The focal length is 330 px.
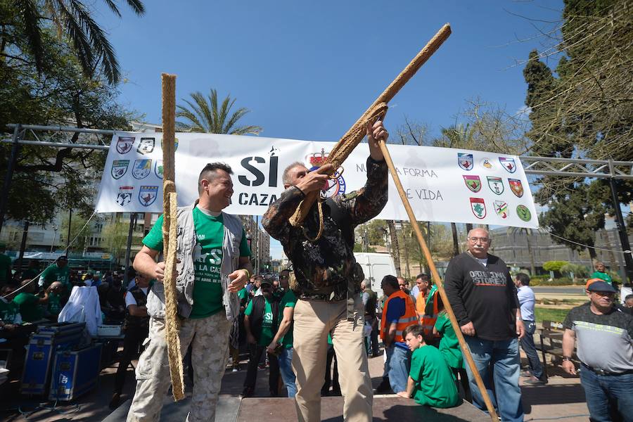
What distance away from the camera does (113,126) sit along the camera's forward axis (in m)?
14.2

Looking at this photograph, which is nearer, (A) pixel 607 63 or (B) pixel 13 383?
(A) pixel 607 63

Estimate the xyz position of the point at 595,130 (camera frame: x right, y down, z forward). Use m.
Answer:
(4.70, -1.36, 5.57)

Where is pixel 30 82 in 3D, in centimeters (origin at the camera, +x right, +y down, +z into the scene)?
(-1052, -472, 1215)

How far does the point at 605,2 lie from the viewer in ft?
16.5

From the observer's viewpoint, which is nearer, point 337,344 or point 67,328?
point 337,344

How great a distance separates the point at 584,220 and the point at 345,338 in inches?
1372

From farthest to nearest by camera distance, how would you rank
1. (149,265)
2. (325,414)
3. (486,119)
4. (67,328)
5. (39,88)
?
(39,88), (486,119), (67,328), (325,414), (149,265)

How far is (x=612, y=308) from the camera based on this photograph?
3.73 meters

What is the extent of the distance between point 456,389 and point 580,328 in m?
1.60

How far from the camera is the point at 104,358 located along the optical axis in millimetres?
6480

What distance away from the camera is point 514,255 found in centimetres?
5681

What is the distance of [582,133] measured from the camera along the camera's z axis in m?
5.79

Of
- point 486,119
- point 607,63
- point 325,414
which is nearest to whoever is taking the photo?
point 325,414

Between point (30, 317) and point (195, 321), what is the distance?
20.9ft

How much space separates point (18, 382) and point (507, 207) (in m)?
9.41

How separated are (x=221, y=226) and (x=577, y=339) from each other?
4.19m

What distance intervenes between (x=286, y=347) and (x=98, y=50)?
12340mm

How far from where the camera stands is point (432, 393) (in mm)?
3617

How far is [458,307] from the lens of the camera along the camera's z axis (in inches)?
145

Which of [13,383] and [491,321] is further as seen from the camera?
[13,383]

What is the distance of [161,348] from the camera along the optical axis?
2.16 meters

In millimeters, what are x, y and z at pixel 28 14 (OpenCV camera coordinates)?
(-8069, -5507, 9250)
